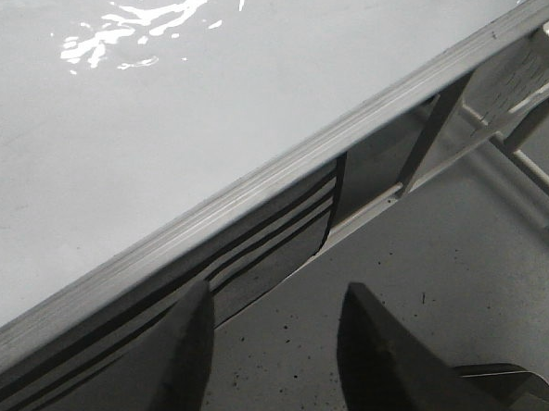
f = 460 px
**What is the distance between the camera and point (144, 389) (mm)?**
69mm

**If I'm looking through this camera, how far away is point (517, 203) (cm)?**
116.9cm

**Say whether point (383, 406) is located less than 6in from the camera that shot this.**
yes

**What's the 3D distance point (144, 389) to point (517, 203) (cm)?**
127.1cm

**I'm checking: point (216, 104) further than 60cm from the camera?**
no

